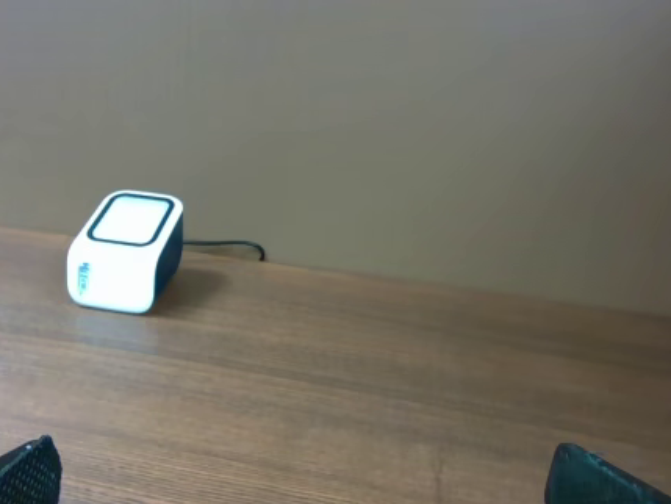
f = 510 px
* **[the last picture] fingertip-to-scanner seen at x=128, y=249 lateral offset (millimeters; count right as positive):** -170
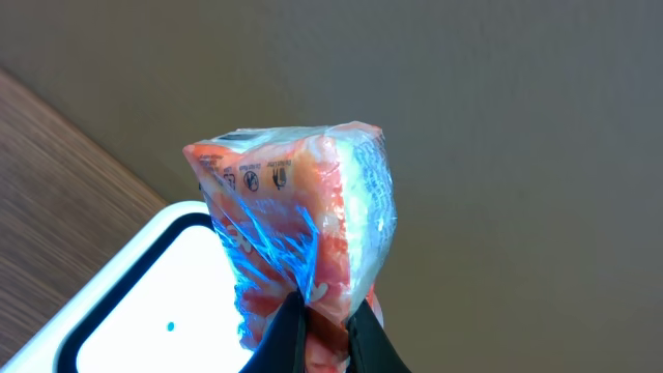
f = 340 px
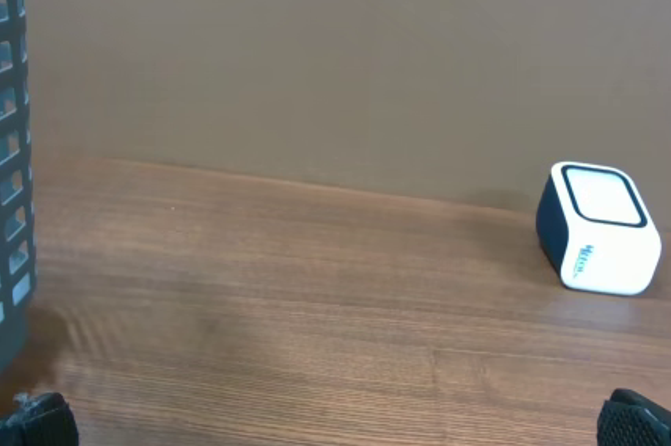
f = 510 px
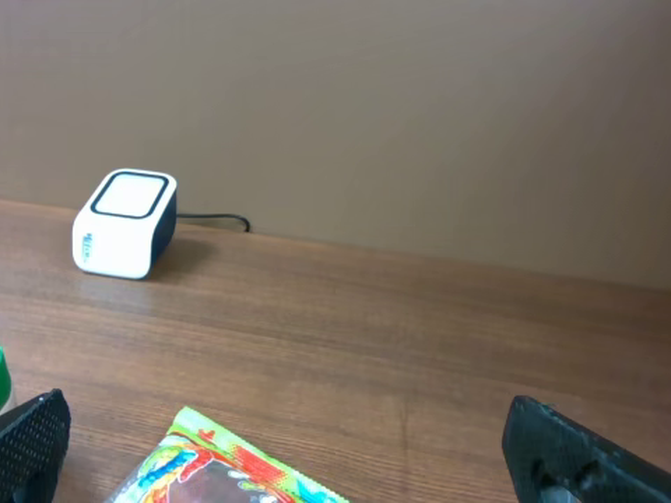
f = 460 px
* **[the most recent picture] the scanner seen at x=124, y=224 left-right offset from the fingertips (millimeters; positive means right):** -175
